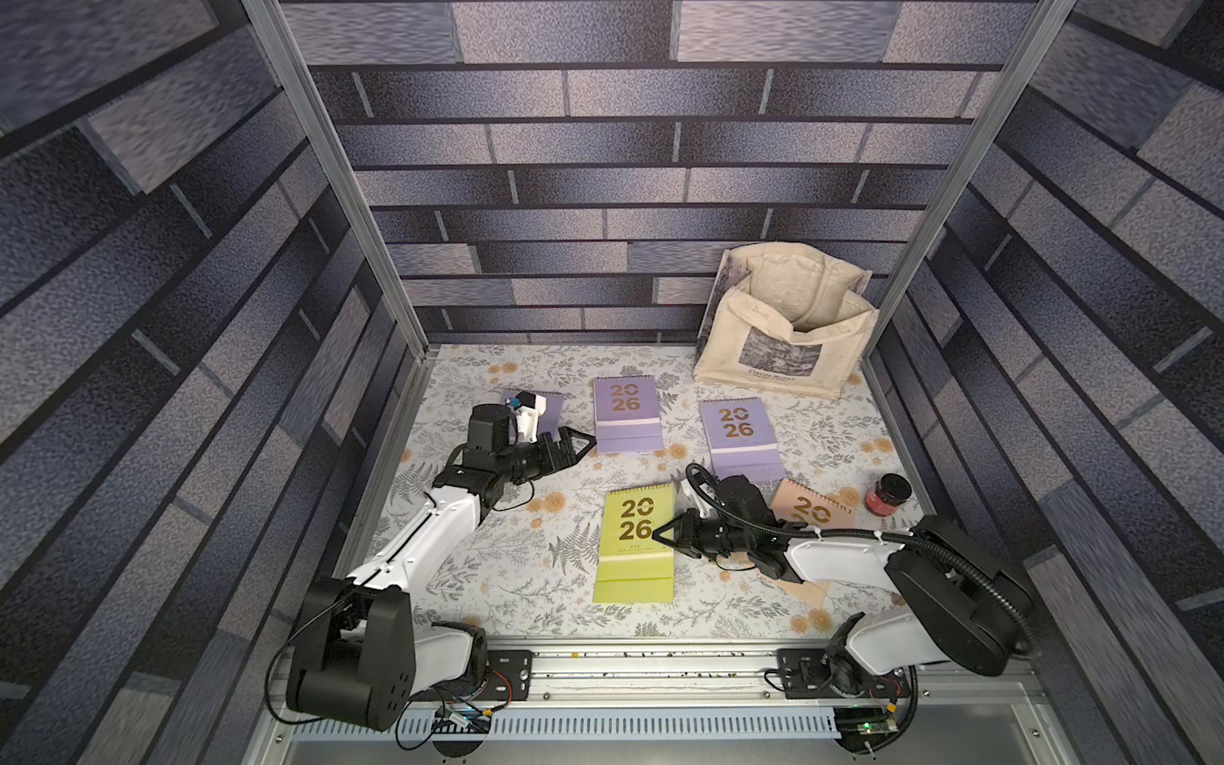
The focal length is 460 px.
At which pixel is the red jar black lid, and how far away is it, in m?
(886, 494), 0.879 m
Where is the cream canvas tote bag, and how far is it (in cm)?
(790, 315), 115.0 cm
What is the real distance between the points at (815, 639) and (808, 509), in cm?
23.5
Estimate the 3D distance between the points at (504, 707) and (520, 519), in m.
0.32
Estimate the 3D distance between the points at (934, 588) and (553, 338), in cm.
100.4
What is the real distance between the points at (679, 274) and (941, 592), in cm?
83.2
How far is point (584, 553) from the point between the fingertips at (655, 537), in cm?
14.3
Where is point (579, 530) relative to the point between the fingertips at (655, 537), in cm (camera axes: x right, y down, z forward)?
-14.5, 0.6, 6.1
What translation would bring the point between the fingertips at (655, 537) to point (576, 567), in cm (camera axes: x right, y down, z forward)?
-14.7, 6.1, 1.4
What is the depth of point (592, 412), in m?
1.09
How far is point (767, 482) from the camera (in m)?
0.98
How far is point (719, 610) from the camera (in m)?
0.82
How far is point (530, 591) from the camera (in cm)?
84.4
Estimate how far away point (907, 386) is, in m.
1.09
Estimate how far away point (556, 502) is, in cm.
95.5
